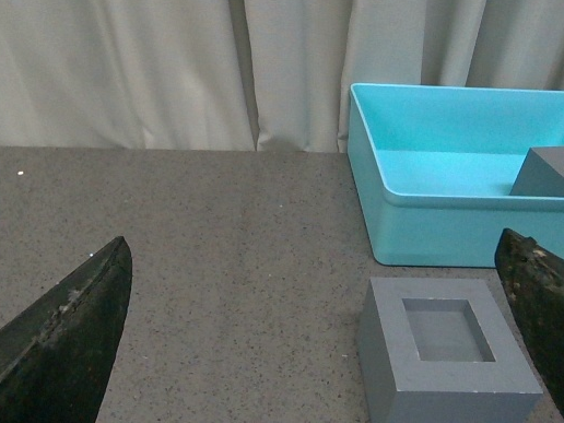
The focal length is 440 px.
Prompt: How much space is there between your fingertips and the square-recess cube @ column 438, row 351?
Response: 0.256 m

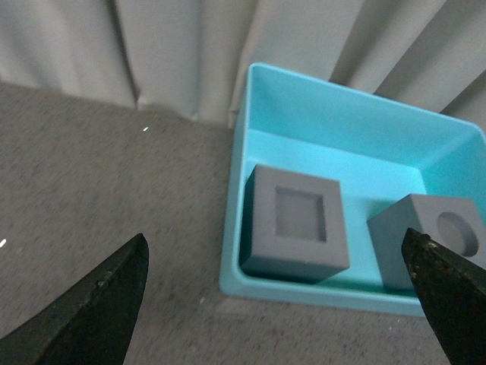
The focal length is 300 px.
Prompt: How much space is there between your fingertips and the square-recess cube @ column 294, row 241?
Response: 0.164 m

